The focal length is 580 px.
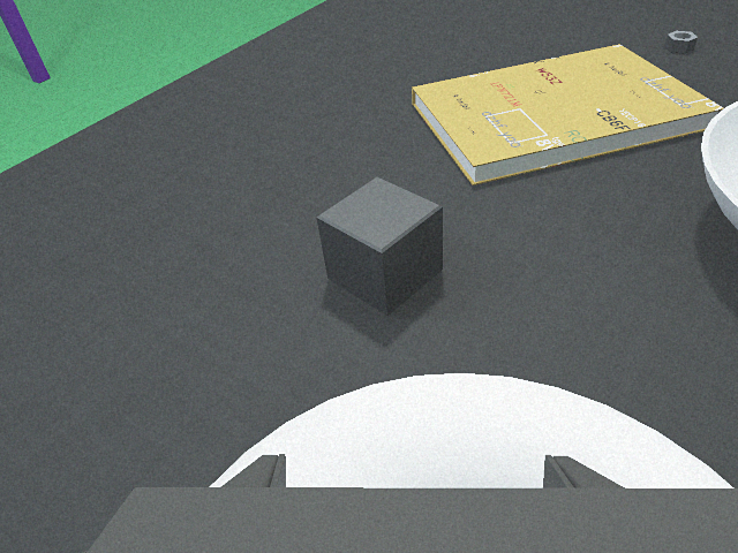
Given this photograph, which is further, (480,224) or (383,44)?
(383,44)

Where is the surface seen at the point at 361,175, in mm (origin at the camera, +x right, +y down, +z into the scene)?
(-5, -66, 377)

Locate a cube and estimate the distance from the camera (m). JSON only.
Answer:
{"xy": [382, 243], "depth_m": 0.258}

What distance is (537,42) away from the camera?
50.7cm

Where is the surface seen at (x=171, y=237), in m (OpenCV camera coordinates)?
(-0.118, -0.023, 0.346)

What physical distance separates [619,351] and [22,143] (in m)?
2.49

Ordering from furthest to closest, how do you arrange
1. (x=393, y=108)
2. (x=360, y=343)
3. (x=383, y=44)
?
(x=383, y=44) > (x=393, y=108) > (x=360, y=343)

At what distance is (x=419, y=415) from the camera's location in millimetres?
227

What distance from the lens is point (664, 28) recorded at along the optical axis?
0.51m

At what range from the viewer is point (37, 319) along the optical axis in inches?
11.97

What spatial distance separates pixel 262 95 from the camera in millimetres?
478

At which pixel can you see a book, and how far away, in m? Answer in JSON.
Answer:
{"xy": [558, 112], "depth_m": 0.387}

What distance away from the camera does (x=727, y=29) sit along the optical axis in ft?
1.62

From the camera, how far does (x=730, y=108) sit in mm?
313

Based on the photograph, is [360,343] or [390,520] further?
[360,343]

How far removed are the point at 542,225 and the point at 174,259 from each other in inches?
8.21

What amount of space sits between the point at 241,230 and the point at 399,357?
0.447ft

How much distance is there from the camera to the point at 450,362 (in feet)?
0.85

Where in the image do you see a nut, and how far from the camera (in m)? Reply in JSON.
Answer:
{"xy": [680, 42], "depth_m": 0.462}

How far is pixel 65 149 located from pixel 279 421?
1.032ft
